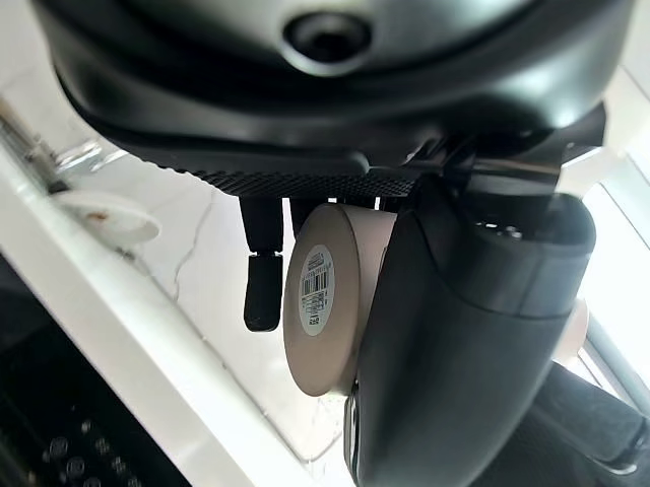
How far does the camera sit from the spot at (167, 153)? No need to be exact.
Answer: 0.06 m.
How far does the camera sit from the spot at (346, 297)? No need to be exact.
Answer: 0.09 m.
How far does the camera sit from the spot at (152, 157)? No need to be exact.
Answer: 0.06 m.
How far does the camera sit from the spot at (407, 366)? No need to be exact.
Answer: 0.07 m.
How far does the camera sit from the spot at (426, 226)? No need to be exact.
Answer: 0.06 m.
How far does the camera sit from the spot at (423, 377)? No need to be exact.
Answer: 0.07 m.
